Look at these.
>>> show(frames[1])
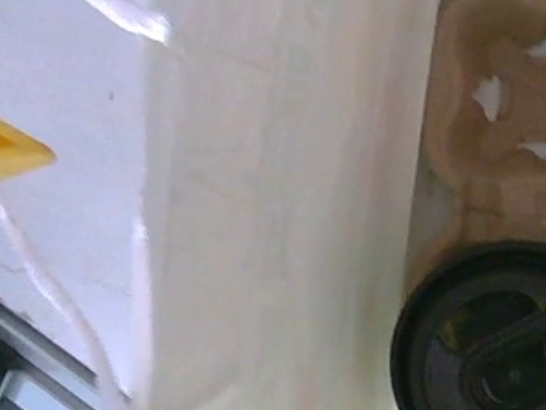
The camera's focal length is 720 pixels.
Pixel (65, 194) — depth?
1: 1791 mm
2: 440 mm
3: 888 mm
2
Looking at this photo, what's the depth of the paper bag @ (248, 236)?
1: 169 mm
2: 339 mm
1
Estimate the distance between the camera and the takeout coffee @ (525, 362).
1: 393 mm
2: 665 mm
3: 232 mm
3
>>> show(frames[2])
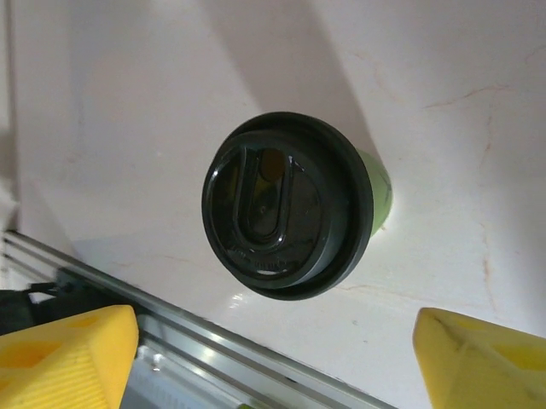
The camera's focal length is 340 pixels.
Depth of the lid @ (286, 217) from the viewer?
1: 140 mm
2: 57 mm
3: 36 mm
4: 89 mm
1
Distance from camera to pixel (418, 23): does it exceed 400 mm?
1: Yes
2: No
2
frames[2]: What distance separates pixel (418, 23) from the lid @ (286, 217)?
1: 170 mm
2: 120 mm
1
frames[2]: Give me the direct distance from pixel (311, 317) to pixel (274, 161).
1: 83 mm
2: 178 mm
2
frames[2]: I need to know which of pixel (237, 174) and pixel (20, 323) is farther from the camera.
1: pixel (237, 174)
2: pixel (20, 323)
2
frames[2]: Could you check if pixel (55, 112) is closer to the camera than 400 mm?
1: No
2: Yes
1
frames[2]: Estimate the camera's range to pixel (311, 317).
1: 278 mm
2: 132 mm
1
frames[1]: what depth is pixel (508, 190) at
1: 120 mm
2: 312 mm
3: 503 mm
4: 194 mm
2
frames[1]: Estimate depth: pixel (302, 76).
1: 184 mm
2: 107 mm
1
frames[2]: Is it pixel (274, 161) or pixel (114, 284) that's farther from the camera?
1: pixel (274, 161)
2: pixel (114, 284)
2
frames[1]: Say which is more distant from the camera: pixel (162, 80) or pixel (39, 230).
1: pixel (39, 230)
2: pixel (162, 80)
1
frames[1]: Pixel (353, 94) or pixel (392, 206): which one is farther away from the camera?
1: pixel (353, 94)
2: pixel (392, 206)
2
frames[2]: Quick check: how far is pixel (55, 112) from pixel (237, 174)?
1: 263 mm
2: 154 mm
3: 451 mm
3
